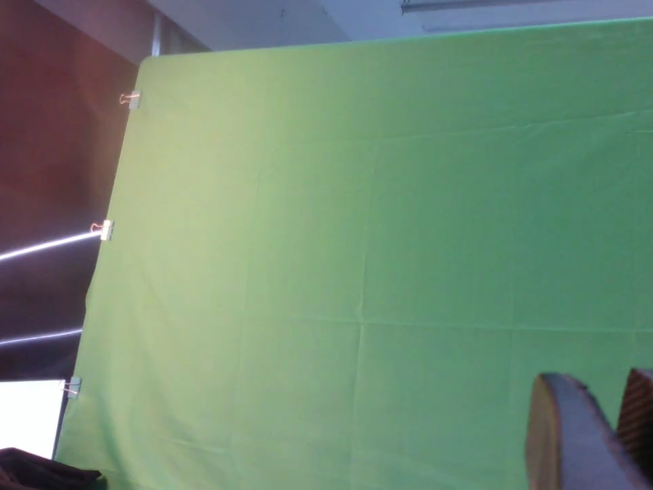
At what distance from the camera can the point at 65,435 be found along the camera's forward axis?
979mm

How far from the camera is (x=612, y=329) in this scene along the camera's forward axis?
0.642 meters

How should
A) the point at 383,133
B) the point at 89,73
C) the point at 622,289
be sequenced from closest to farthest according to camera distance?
the point at 622,289, the point at 383,133, the point at 89,73

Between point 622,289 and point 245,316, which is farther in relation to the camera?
point 245,316

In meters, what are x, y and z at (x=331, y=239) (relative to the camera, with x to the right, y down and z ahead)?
(0.007, -0.007, 0.832)

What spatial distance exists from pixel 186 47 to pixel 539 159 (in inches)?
28.24

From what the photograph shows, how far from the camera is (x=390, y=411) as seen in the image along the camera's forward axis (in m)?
0.742

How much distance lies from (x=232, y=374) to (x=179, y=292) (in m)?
0.157

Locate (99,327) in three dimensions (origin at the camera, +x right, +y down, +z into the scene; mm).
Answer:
(-353, 130, 998)

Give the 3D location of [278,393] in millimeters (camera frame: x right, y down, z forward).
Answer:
(-63, 196, 820)

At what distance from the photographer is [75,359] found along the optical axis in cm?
105.1

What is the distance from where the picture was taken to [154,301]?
95.1cm

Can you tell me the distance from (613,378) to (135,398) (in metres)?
0.660

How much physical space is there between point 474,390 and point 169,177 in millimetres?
573

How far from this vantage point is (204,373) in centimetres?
88.0

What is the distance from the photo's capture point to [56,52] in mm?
996

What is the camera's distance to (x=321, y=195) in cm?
85.3

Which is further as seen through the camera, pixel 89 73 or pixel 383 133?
pixel 89 73

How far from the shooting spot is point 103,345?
3.238ft

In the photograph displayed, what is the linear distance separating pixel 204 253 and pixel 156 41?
0.428 metres

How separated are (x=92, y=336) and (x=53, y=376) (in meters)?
0.110

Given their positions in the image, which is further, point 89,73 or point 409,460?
point 89,73

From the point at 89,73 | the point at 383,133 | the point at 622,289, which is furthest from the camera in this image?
the point at 89,73
